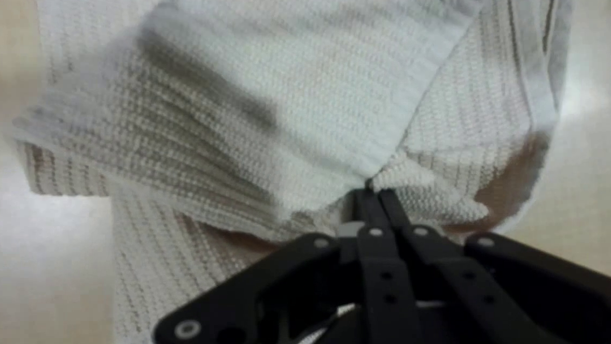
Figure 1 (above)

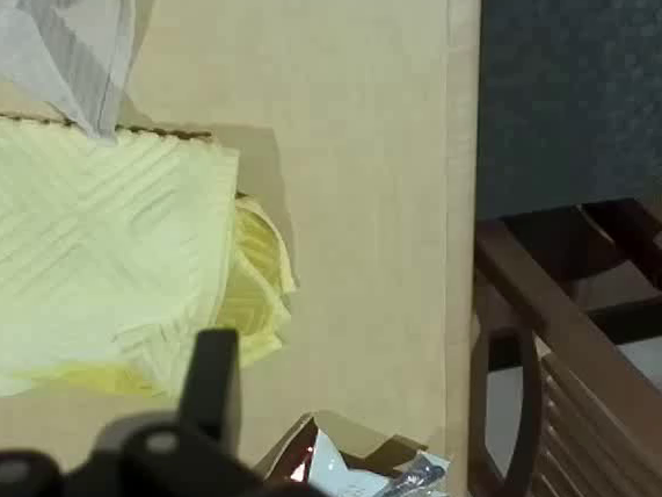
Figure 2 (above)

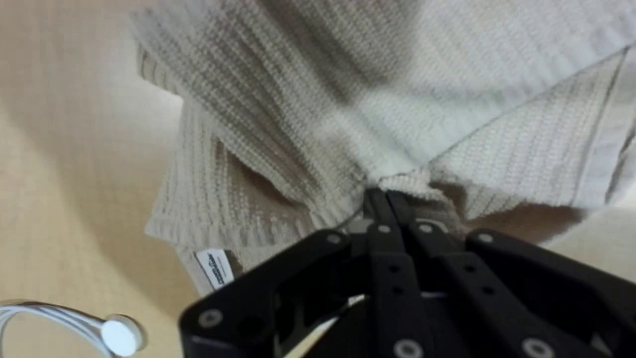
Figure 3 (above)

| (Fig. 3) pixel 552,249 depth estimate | 17.0 cm |
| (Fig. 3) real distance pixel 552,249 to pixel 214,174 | 15.8 cm |
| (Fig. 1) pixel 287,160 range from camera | 16.2 cm |
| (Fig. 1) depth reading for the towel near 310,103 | 15.9 cm |
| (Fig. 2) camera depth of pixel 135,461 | 10.9 cm |
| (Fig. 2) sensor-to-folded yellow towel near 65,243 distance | 50.4 cm |
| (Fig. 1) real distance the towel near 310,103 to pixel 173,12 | 6.1 cm |
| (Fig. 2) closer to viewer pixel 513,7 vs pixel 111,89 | Pixel 111,89 |
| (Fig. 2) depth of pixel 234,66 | 52.2 cm |
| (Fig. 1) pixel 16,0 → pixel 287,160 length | 13.2 cm |
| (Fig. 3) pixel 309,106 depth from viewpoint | 15.5 cm |
